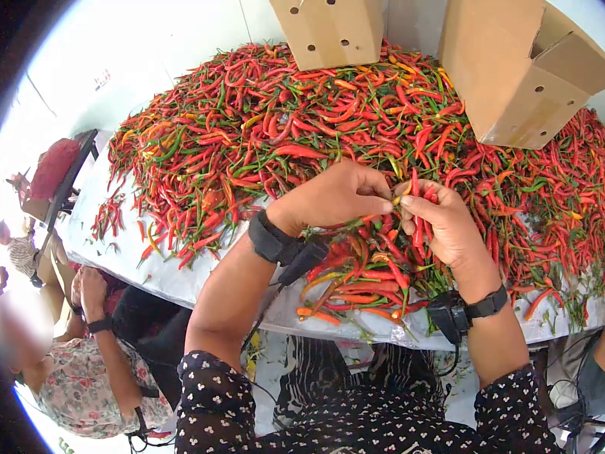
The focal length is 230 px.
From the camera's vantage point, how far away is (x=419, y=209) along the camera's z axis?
0.227m

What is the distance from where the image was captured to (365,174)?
0.248 metres

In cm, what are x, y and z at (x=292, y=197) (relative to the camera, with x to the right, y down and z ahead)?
(-1.1, -3.1, 24.0)

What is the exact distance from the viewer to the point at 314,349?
0.474m

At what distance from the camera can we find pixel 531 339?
0.667 feet

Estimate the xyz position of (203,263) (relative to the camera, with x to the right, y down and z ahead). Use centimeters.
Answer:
(-16.5, 5.7, 35.9)

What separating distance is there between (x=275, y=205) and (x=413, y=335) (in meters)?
0.241

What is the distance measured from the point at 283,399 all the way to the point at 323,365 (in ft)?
0.393

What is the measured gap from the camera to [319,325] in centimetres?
28.4

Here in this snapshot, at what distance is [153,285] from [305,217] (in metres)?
0.332

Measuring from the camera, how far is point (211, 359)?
0.694 feet

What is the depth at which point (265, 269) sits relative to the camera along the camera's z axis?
27.8 cm

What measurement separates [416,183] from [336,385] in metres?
0.408

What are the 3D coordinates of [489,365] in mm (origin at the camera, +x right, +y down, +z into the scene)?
(224, 172, 178)

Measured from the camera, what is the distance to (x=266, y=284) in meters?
0.286

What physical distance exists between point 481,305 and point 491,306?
0.051ft

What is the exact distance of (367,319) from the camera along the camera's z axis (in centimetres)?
27.6

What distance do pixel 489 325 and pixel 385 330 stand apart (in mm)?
137
